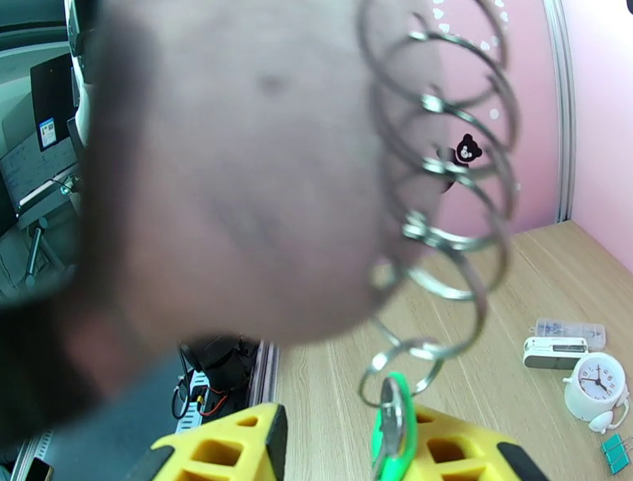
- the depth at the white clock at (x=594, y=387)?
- About 278 mm.
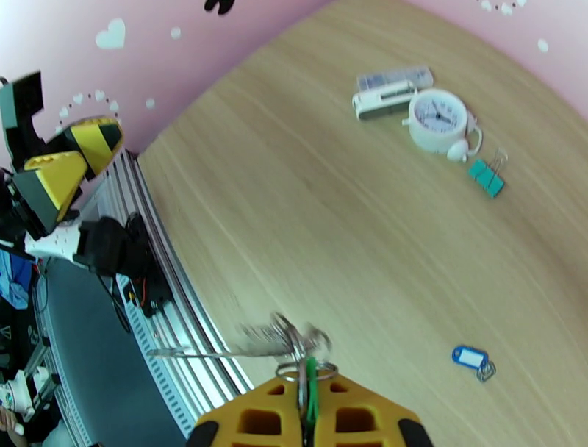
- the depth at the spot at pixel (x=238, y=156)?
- About 497 mm.
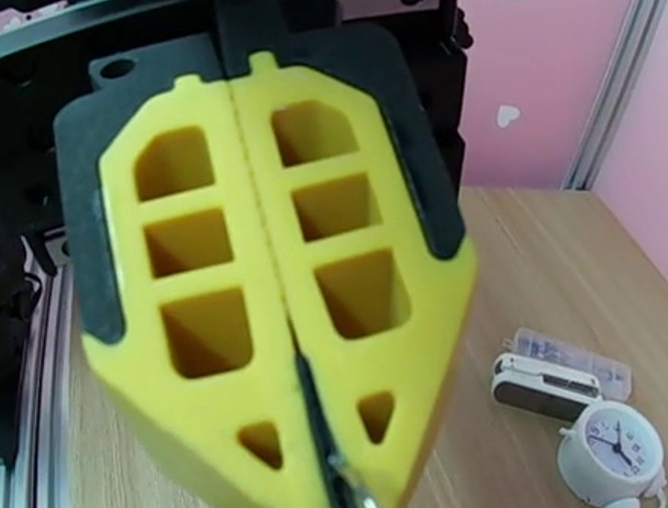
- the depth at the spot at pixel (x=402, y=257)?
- About 79 mm.
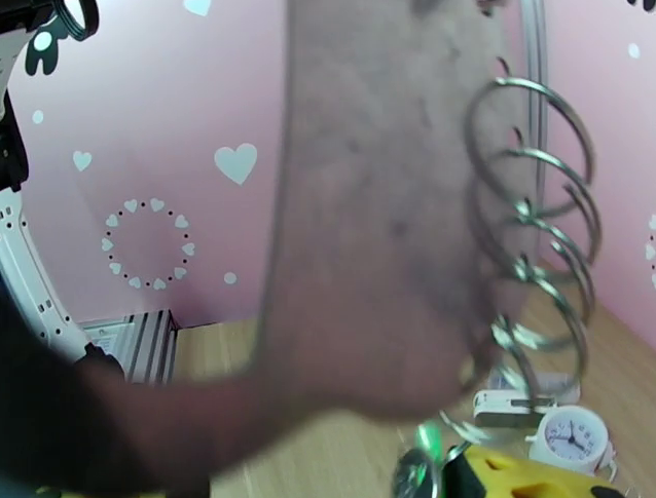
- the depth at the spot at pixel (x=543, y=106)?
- About 724 mm.
